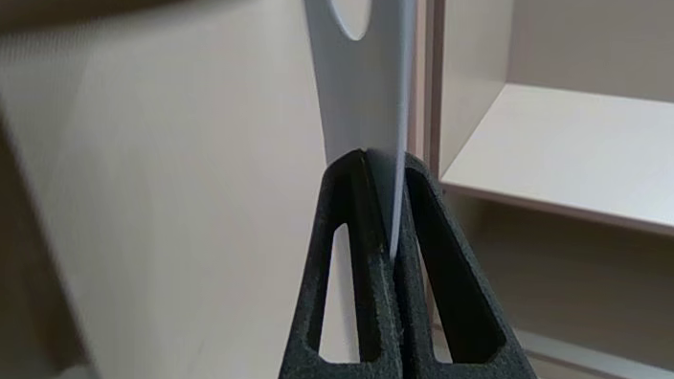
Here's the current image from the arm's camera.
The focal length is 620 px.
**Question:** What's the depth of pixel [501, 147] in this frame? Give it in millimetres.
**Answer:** 1156 millimetres

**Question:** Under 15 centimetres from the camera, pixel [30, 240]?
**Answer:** no

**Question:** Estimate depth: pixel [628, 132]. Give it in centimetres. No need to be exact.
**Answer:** 113 centimetres

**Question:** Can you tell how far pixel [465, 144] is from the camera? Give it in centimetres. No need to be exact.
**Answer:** 118 centimetres

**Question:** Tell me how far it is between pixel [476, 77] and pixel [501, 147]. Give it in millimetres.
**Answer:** 137 millimetres

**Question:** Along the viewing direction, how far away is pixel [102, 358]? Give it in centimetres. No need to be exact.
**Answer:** 24 centimetres

